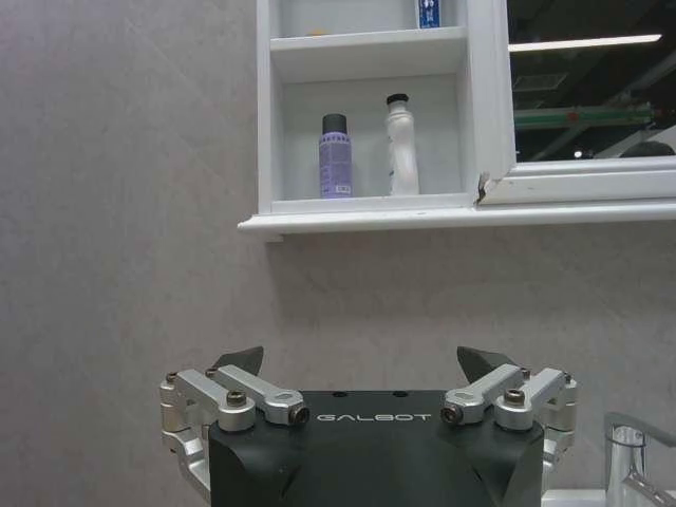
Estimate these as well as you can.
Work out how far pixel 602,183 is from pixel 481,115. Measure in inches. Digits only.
6.5
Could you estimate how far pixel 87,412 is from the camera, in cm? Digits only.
64.7
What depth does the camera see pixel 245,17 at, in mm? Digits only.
666
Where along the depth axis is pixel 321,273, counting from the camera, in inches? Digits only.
24.8
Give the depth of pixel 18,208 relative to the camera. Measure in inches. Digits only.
26.8
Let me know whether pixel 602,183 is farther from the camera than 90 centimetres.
No.
